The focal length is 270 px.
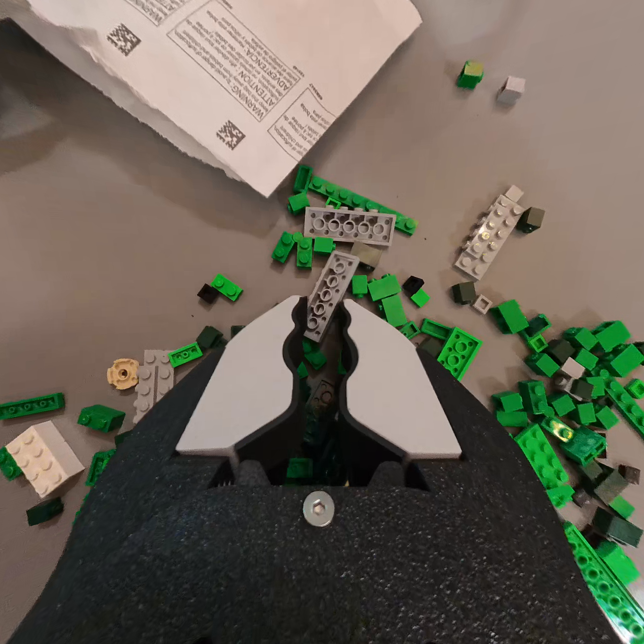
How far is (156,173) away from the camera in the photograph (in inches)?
6.07

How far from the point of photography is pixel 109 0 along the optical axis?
125mm

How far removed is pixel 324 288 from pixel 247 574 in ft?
0.397

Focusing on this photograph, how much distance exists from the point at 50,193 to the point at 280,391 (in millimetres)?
186

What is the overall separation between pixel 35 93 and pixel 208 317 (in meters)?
0.166

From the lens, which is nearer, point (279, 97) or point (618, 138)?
point (279, 97)

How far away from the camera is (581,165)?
6.10 inches

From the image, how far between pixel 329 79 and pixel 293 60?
2.0 cm

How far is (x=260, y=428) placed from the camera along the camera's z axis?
67 millimetres

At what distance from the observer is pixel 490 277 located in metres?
0.151

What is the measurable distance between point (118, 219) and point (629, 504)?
312mm

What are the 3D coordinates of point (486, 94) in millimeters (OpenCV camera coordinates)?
(96, -133, 158)

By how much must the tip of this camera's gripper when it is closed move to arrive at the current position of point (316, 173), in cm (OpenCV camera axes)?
(-0.4, -7.5, 1.2)

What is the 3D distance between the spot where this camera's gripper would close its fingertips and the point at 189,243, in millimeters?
83

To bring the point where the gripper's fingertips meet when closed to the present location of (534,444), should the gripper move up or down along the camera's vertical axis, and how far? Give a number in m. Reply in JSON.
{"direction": "down", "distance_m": 0.072}

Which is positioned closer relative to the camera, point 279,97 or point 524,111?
point 279,97

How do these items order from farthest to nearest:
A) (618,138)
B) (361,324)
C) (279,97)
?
(618,138) → (279,97) → (361,324)

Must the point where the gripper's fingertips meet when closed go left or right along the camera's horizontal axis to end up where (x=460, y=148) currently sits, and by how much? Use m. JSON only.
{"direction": "right", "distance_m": 0.080}

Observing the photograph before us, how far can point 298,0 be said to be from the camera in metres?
0.138

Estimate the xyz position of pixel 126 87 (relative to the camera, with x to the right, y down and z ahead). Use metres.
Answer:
(-0.091, -0.109, 0.125)

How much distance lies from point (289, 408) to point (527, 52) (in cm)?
24.0

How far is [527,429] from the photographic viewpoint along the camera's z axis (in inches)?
5.52

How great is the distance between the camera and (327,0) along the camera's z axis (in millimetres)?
140

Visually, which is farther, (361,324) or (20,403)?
(20,403)

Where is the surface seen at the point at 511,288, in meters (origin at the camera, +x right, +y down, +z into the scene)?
(0.106, -0.019, 0.151)

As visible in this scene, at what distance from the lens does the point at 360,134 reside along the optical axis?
0.513 ft

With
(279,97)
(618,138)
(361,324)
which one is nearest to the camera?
(361,324)
